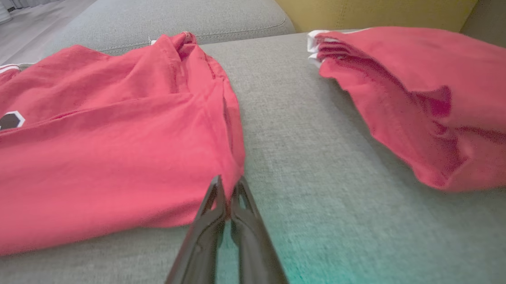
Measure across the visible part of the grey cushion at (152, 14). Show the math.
Physical span ~ 48.1 cm
Edge pixels: (66, 25), (273, 0)
Apparent span = sqrt((273 - 66)**2 + (25 - 0)**2) = 209 px
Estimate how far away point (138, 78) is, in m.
0.176
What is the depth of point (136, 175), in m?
0.117
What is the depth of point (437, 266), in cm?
9.1
